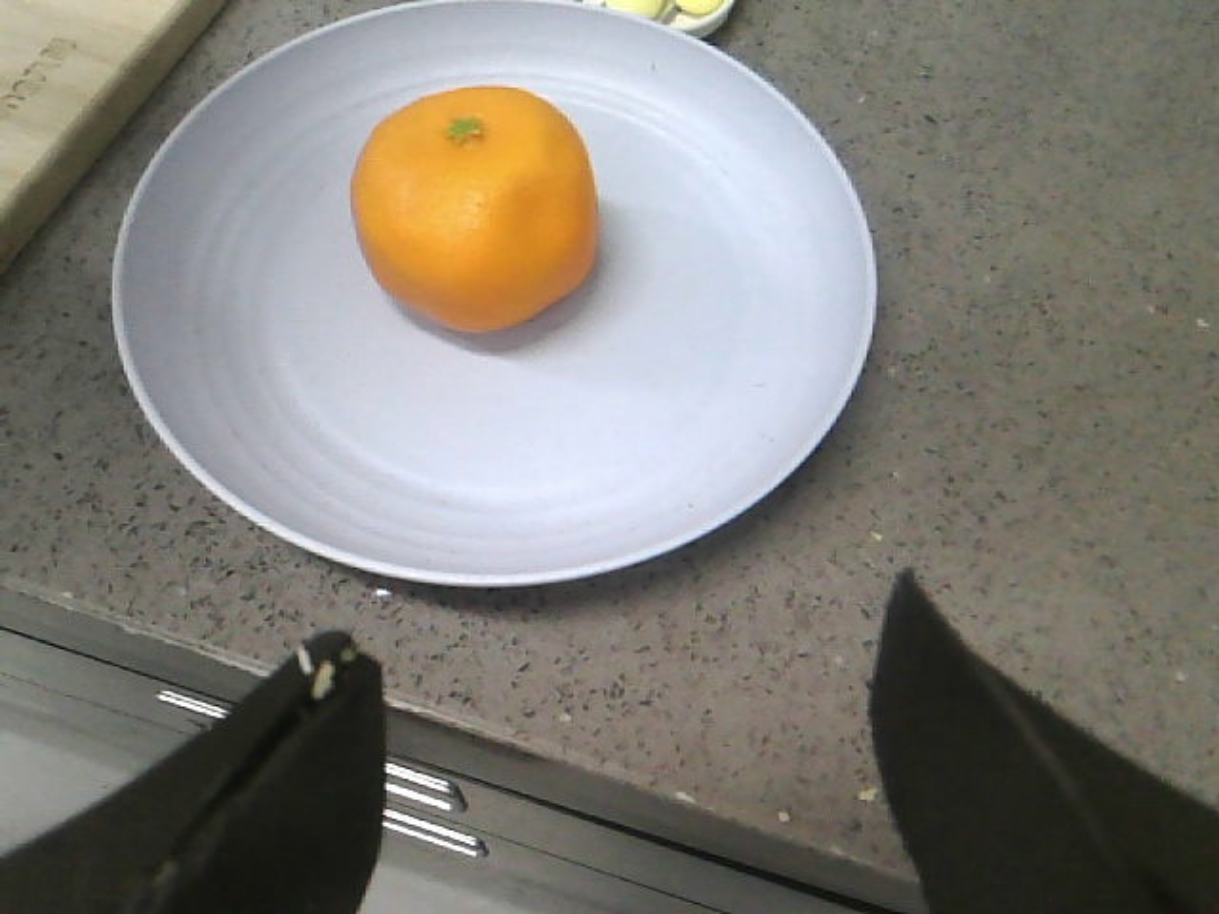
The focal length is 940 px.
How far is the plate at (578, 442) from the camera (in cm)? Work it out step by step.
True size ≈ 22.3 cm
Edges: (115, 293), (873, 293)
Size in pixels = 873 − 115 = 758 px
Depth = focal length × true size / size in pixels = 940 × 22.3 / 758 = 27.7 cm
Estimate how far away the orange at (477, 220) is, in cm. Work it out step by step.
True size ≈ 7.1 cm
Edges: (451, 90), (499, 329)
Size in pixels = √((499 − 451)² + (329 − 90)²) = 244 px
Depth = focal length × true size / size in pixels = 940 × 7.1 / 244 = 27.4 cm
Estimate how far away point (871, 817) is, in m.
0.237
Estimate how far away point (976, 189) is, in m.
0.350
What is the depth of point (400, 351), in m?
0.301
